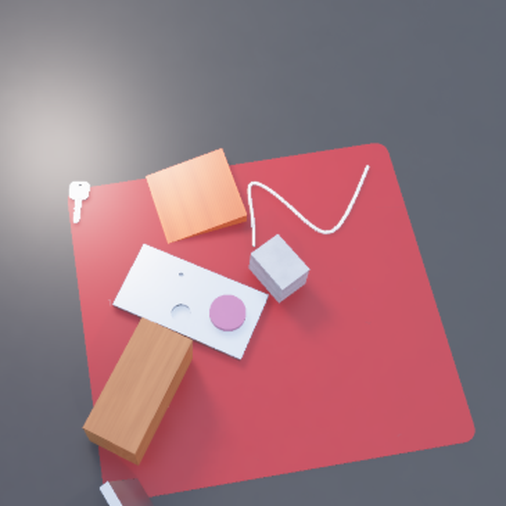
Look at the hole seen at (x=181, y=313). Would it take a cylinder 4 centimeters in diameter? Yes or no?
no

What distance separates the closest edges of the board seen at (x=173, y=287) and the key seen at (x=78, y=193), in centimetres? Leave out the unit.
9

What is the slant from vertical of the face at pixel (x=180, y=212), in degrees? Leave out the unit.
80

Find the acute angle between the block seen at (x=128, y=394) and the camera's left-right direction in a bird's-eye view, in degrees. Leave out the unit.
66

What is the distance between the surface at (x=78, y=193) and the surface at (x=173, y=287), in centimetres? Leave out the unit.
17

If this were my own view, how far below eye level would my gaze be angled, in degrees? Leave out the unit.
66

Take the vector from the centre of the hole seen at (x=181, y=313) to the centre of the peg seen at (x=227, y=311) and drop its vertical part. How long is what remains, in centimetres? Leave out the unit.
5

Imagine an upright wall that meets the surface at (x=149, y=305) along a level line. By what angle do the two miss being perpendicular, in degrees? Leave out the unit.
0

